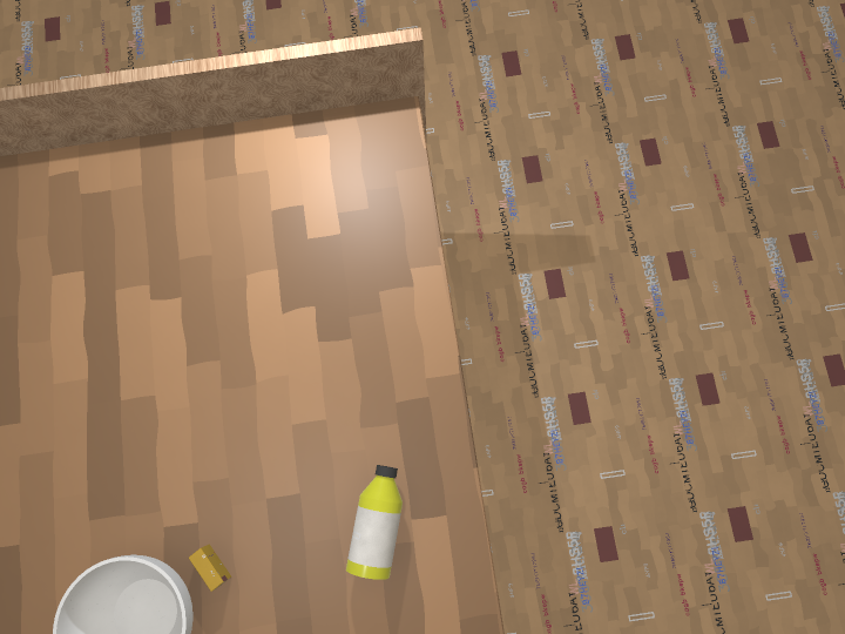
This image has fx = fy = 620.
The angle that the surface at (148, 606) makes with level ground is 0°.
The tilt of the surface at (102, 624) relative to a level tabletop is 41°.
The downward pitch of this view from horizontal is 78°.
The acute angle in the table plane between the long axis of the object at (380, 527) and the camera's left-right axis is 80°.
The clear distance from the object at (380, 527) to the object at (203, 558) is 7 in.
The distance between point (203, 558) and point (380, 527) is 10 in.
